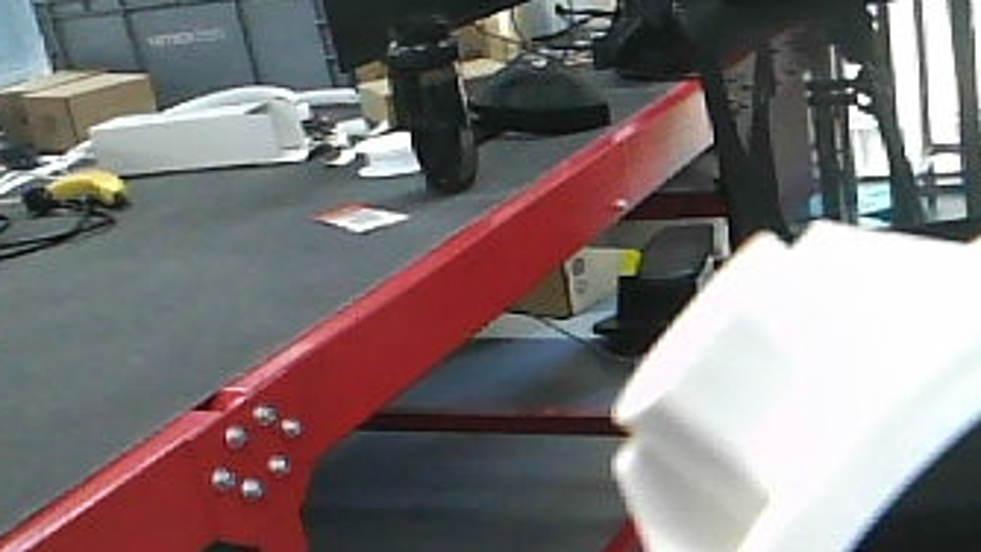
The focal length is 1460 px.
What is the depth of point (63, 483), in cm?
107.8
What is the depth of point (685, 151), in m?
2.04
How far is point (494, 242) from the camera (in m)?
1.54
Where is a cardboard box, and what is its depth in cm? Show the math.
Position in the image: (51, 110)
Endpoints: (4, 128), (147, 81)
Size in the image = √((147 - 4)² + (128 - 81)²) = 151 px
Actual size ≈ 22.1 cm
Depth = focal length × actual size / size in the image = 1460 × 22.1 / 151 = 213.7 cm
